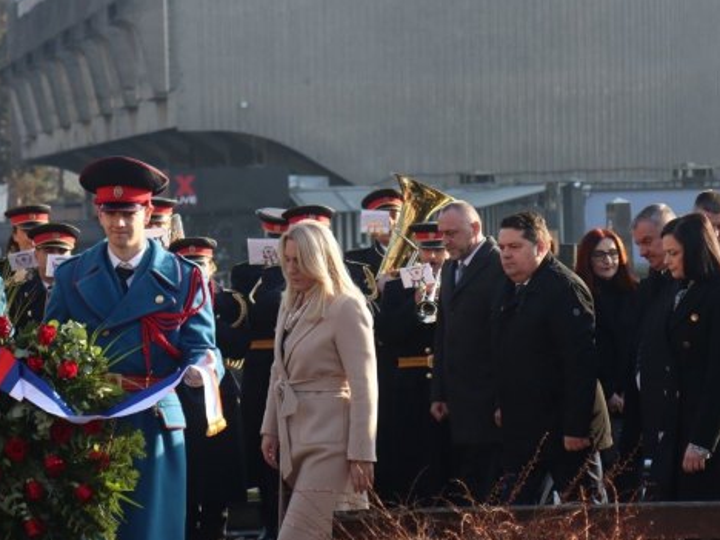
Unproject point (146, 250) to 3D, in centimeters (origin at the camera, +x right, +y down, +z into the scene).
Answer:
(-87, -8, 792)

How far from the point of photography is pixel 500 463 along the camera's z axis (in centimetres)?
973

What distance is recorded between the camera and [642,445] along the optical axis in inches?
360

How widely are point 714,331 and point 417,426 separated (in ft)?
11.6

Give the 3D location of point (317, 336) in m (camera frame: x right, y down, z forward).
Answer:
(-0.17, 0.27, 7.98)

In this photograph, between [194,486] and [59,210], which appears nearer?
[194,486]

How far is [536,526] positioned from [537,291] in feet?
11.3

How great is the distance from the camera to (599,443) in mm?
9056

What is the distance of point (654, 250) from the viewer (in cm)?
1042

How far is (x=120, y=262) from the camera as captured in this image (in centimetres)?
787

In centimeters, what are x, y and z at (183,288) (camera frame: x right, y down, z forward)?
(-71, 7, 785)

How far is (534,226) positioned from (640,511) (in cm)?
309

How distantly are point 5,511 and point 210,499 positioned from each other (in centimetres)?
386

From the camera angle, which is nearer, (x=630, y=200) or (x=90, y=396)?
(x=90, y=396)

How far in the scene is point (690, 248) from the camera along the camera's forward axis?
8435 mm

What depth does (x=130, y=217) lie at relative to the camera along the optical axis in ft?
25.8

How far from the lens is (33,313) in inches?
429

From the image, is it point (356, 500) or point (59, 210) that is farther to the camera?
point (59, 210)

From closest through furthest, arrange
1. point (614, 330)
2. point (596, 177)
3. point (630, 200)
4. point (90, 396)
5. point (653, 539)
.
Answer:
point (653, 539) → point (90, 396) → point (614, 330) → point (630, 200) → point (596, 177)

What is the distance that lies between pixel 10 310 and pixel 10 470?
136 inches

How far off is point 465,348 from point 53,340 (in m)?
3.27

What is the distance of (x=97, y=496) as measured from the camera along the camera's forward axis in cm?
738

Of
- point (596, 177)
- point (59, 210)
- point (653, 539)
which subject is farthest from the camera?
point (59, 210)
